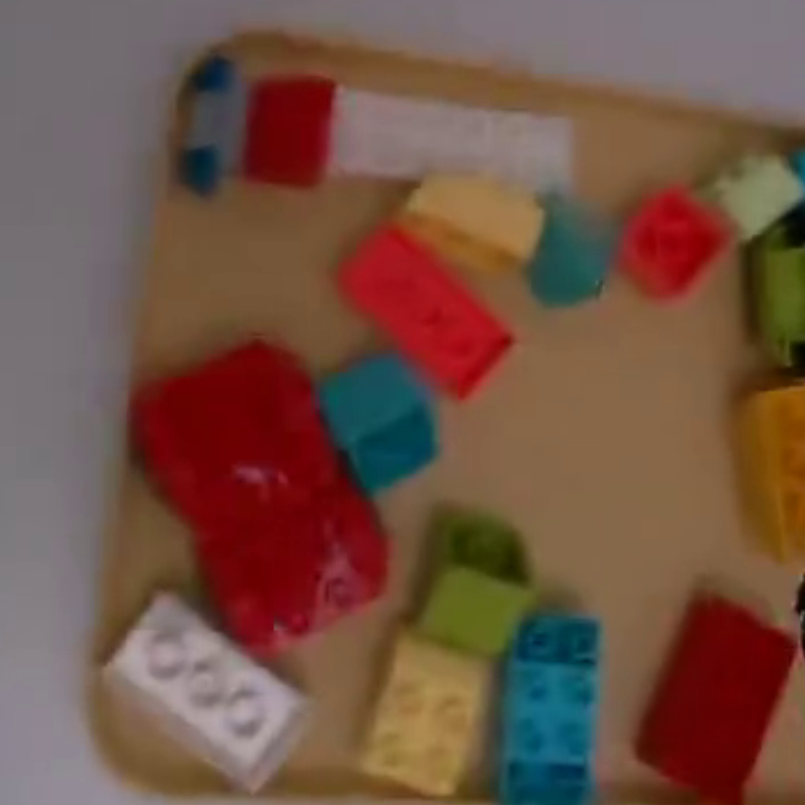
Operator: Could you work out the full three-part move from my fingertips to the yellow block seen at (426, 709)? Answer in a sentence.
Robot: Shift 19 mm to the right, 190 mm down and 133 mm forward.
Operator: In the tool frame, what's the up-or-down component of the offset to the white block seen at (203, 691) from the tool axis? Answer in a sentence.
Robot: Moving 177 mm down aligns it.
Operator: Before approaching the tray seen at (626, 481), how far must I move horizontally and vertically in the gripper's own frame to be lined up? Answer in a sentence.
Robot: The alignment correction needed for the tray seen at (626, 481) in the tool frame is 99 mm to the right and 151 mm down.
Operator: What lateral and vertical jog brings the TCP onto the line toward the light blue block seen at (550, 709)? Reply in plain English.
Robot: 62 mm to the right and 195 mm down, then it's aligned.
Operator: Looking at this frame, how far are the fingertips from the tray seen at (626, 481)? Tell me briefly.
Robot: 271 mm from the fingertips.
